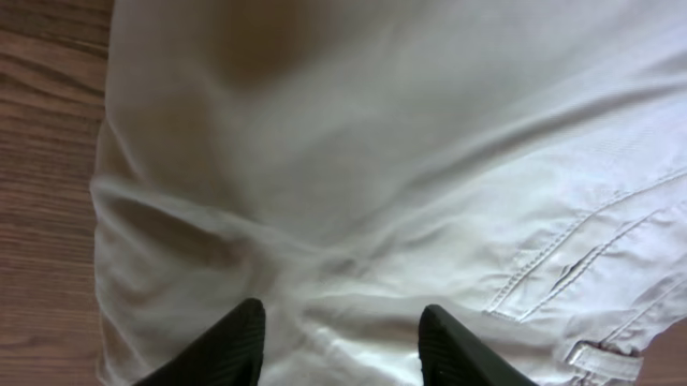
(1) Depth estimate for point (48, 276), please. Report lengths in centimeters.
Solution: It's roughly 16.6 centimeters from the lens.
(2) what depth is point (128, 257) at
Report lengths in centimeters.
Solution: Estimated at 15.3 centimeters.
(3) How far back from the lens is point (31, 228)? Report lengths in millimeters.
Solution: Point (31, 228) sits about 148 millimeters away.
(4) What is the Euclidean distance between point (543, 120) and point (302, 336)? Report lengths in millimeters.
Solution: About 151 millimeters, straight-line.
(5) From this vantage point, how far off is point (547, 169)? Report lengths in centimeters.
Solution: It's 13.6 centimeters away.
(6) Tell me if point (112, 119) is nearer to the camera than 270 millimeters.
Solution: yes
